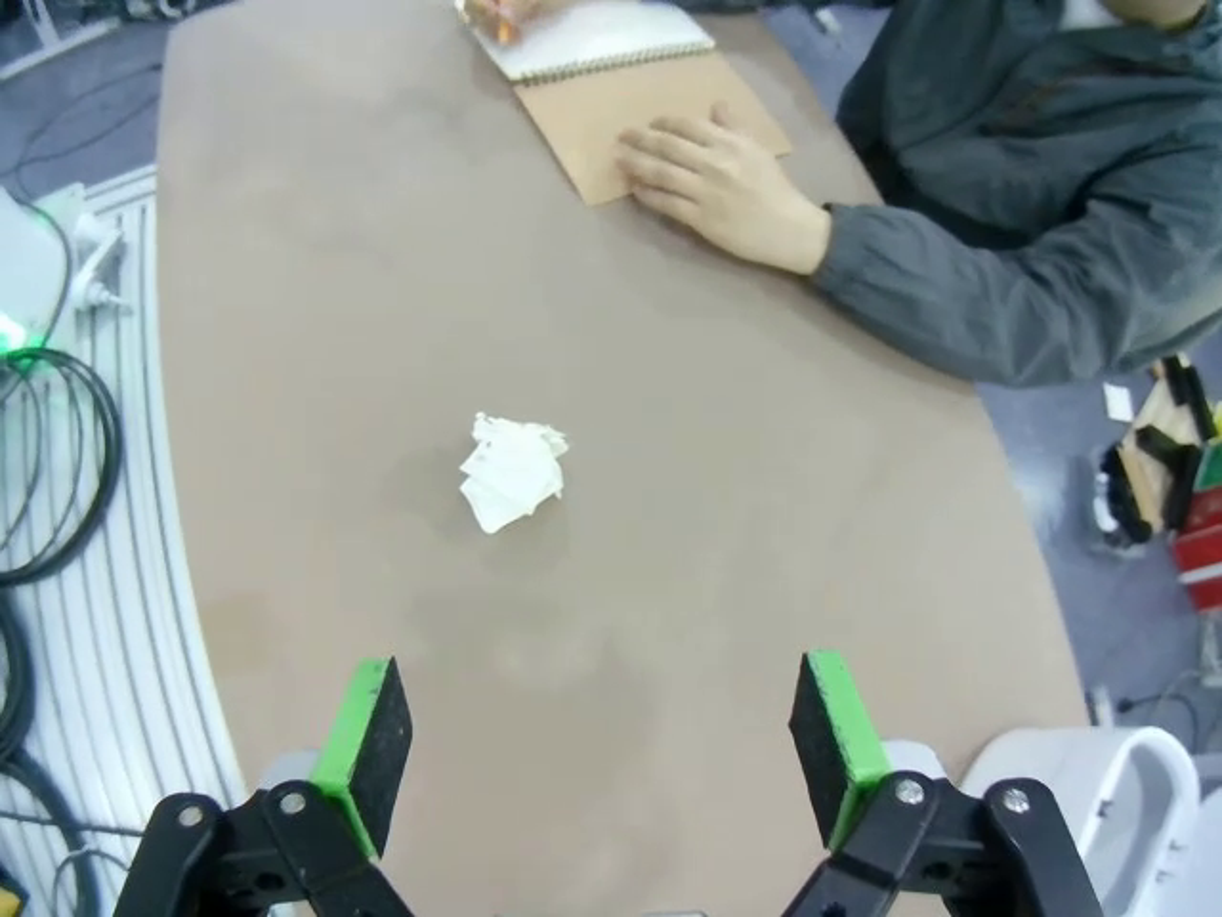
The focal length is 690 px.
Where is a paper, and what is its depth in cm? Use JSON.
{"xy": [510, 469], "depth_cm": 39.1}
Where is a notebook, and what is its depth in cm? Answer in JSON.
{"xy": [592, 37], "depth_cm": 54.0}
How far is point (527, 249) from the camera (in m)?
0.471
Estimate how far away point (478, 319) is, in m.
0.449
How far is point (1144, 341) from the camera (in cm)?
47.2
